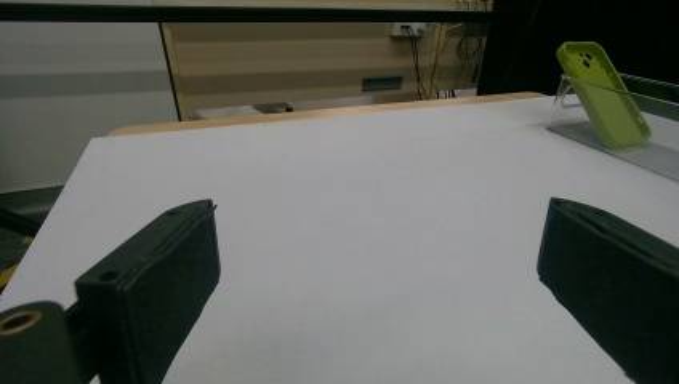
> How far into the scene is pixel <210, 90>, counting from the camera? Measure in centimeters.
139.4
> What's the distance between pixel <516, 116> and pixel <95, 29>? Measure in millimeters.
1308
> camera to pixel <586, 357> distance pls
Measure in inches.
7.0
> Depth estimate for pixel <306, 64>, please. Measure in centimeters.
147.9
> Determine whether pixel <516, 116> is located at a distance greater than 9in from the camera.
yes
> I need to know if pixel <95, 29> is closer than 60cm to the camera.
no
